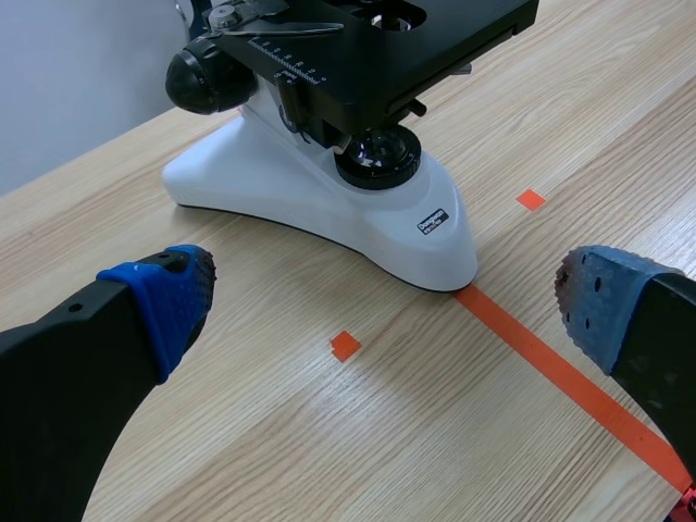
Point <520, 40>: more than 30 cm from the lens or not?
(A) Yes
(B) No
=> (A)
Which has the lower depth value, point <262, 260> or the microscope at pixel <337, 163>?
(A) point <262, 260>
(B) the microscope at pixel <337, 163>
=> (B)
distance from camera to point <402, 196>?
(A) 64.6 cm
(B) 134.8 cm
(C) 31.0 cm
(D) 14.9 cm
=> (C)
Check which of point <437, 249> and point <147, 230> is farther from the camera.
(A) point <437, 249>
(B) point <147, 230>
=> (B)
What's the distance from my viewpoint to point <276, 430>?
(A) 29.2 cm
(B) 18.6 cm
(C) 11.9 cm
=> (A)
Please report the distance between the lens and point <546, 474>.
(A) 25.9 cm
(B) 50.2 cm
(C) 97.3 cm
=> (A)
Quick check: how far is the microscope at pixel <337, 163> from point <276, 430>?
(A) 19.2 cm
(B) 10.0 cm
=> (A)
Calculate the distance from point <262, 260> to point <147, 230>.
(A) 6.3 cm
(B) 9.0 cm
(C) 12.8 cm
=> (C)
